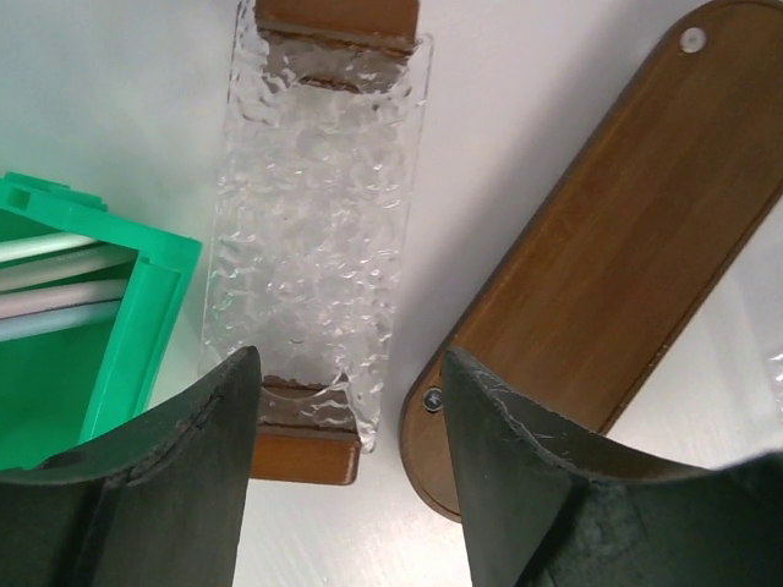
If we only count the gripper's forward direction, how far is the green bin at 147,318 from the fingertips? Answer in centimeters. The green bin at 147,318: 5.8 centimeters.
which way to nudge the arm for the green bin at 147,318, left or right Left, judging by the image.
